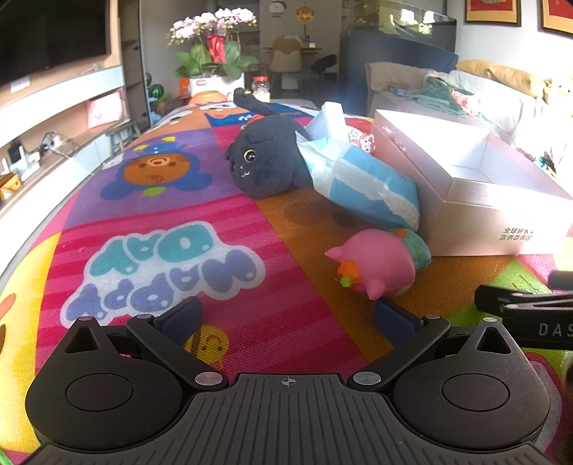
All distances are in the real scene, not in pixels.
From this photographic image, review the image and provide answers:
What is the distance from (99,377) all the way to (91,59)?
2.515 m

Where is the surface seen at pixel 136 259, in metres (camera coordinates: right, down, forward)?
(-0.117, 0.018, 0.183)

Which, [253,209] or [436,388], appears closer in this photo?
[436,388]

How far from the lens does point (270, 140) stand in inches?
8.95

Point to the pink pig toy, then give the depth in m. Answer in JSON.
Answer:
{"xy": [376, 264], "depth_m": 0.146}

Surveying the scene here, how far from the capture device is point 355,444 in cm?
4.0

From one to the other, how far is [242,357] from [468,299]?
160 mm

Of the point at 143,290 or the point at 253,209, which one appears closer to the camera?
the point at 143,290

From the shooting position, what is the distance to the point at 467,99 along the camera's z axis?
1.134 metres

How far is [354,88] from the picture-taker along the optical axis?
71.93 inches

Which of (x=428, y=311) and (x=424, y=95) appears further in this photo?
(x=424, y=95)

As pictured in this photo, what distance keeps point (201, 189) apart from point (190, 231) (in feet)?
0.237

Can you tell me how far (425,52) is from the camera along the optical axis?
5.119 ft

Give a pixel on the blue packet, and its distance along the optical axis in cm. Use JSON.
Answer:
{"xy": [362, 178], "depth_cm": 17.5}

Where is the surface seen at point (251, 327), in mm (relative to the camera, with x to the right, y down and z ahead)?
(-21, 53, 149)

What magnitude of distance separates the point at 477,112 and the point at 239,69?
1.344 meters

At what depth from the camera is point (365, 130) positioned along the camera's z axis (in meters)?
0.424

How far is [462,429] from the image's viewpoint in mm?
37

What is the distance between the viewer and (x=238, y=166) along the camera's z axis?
9.03 inches
